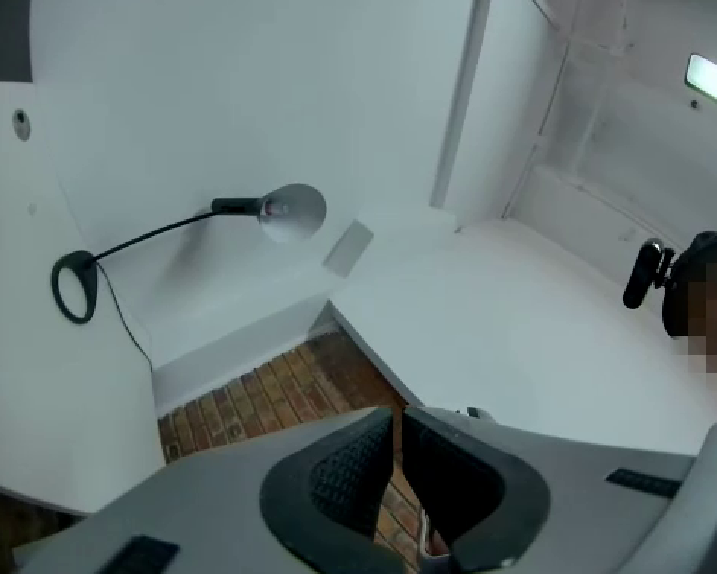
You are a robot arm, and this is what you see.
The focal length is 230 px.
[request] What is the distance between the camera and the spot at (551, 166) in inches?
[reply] 47.9 inches
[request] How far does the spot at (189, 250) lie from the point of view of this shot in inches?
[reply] 23.5 inches
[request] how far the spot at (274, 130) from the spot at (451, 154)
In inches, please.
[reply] 28.9 inches
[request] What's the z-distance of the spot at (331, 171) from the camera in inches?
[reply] 28.1 inches
